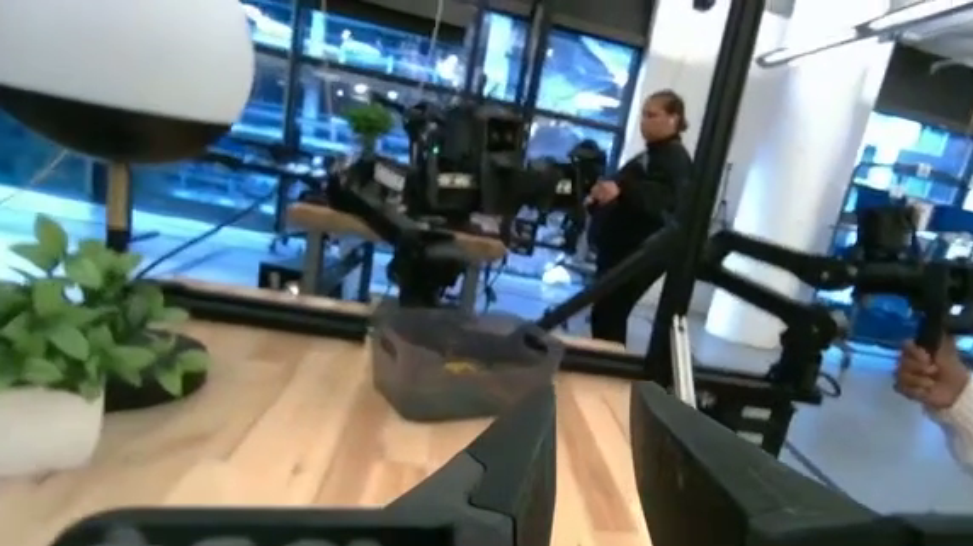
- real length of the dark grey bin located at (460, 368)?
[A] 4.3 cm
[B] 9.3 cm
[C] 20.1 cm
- [C]
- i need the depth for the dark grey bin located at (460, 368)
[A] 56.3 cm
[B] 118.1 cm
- [A]
